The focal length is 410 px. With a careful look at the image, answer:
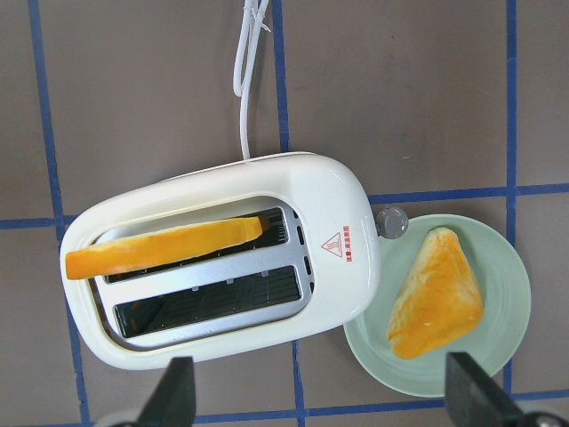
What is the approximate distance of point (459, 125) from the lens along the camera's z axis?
0.430m

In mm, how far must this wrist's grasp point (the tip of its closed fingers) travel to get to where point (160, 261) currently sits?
101

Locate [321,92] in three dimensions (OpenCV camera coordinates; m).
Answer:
(0.036, -0.124, 0.424)

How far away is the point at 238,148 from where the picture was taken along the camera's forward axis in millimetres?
431

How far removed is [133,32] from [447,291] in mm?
403

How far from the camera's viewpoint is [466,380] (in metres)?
0.128

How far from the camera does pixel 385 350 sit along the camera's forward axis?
45.5 cm

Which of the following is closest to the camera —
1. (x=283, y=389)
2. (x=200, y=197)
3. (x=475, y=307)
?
(x=200, y=197)

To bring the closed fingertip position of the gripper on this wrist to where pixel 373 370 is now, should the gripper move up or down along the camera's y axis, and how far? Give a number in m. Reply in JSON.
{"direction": "down", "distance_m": 0.110}

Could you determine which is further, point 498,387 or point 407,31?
point 407,31

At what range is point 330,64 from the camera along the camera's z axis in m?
0.421

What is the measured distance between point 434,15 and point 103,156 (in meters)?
0.367

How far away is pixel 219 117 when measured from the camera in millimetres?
426

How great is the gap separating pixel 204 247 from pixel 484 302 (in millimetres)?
359

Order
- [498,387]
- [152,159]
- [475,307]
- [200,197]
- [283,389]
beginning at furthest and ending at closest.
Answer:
[283,389]
[152,159]
[475,307]
[200,197]
[498,387]

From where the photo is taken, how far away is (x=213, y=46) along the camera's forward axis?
0.417 m

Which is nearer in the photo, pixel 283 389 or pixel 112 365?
pixel 112 365

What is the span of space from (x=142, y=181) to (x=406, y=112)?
285mm

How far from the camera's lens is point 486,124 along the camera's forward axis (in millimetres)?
430

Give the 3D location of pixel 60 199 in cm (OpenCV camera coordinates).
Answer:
(-24.0, -1.5, 43.8)

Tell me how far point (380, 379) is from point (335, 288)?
20.8 cm

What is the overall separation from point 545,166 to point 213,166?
1.150 feet

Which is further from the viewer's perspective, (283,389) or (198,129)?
(283,389)

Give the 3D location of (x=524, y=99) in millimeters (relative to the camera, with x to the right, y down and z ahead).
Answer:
(247, -118, 427)

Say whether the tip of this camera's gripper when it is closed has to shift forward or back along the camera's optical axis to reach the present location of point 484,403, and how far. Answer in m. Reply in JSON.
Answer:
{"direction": "back", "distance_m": 0.044}

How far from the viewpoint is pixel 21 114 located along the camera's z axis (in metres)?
0.424

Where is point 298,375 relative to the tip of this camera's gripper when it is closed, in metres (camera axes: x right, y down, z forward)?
(0.002, 0.125, 0.306)
